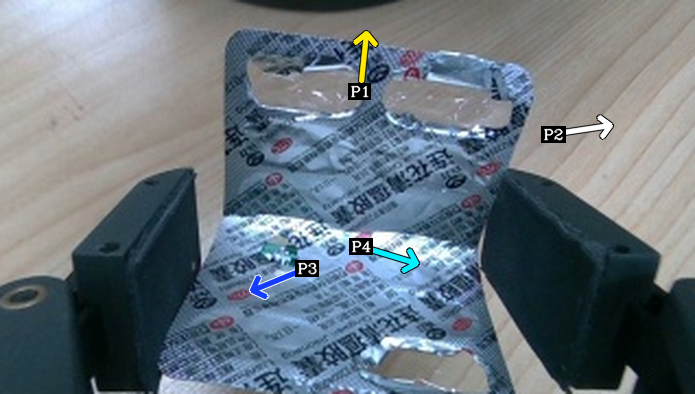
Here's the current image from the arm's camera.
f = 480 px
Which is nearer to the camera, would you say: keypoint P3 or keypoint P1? That would be keypoint P3.
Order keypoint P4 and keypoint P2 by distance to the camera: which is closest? The closer one is keypoint P4.
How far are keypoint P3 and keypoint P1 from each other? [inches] Around 5.5 inches, point to point.
